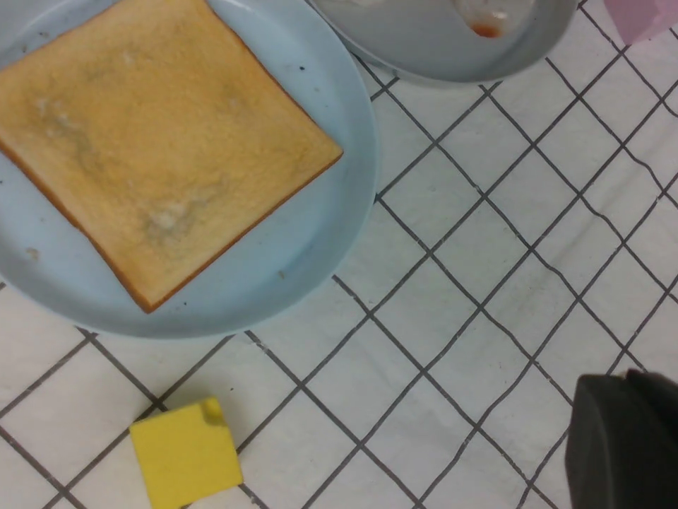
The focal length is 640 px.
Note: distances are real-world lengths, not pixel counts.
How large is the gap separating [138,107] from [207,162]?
0.123 feet

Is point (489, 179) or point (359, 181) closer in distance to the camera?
point (359, 181)

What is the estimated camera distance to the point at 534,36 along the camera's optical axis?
377 mm

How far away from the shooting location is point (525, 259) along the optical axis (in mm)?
346

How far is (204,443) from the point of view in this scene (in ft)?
0.82

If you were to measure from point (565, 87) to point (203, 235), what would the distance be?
238 millimetres

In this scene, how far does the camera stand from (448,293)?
32.9 cm

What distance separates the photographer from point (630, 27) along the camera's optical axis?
394 mm

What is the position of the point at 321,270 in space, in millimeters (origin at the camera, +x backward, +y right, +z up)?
(-298, -8, -7)

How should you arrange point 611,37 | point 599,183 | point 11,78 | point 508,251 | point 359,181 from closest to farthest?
point 11,78 < point 359,181 < point 508,251 < point 599,183 < point 611,37

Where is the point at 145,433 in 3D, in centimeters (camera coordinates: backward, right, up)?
(-24.5, -7.2, -6.8)

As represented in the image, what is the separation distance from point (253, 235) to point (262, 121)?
0.05m

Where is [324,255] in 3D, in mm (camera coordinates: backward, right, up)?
(-304, -7, -1)

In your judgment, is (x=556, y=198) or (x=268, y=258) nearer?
(x=268, y=258)

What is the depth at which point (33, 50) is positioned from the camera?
298 millimetres

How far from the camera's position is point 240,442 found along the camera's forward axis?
28.4 cm

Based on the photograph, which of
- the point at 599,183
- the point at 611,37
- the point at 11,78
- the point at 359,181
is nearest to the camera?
the point at 11,78

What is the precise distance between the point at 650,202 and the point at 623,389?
1.027ft

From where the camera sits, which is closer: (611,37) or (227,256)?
(227,256)

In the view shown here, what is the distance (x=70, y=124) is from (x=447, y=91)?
195 millimetres

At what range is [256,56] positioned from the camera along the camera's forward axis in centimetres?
32.9

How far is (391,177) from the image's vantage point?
1.100 ft

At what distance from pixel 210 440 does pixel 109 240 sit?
0.09 metres
